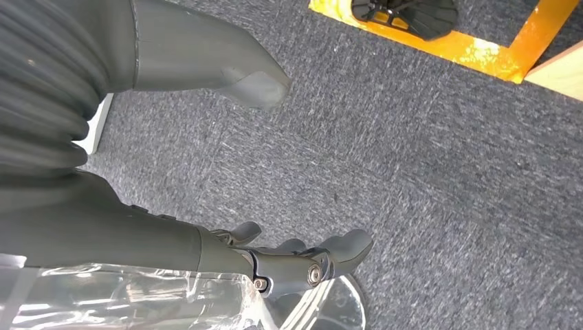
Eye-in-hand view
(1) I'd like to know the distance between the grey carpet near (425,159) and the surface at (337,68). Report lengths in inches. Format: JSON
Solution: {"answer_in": 12.8}
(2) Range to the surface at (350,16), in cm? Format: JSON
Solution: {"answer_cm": 75.3}
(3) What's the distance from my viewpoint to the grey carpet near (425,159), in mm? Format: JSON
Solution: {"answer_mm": 725}
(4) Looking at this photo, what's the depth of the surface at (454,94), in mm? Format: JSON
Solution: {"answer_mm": 687}
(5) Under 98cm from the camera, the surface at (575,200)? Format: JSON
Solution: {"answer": true}
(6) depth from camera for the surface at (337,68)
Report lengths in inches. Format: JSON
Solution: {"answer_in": 30.7}
